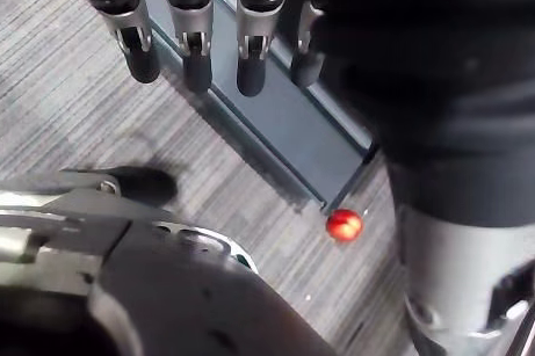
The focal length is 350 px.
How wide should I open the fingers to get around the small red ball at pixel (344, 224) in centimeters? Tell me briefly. Something like 5.0cm.
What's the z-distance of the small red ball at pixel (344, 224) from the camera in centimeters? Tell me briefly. Roughly 50.2cm.
